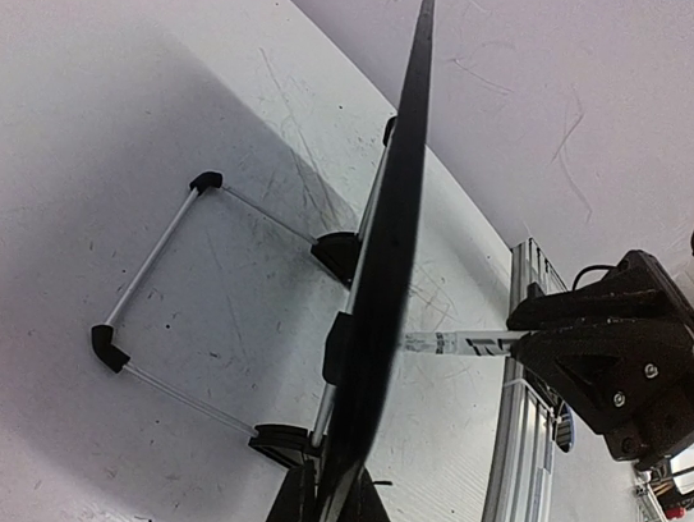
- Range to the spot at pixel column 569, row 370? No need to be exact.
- About 17 cm
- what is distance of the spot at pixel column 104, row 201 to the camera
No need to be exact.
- About 23 cm
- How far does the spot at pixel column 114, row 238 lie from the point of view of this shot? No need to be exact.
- About 22 cm
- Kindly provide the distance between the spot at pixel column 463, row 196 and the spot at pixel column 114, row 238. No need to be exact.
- About 51 cm
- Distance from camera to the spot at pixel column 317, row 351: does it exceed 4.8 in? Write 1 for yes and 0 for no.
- 1
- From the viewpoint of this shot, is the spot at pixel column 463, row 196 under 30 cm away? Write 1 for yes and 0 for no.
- 0
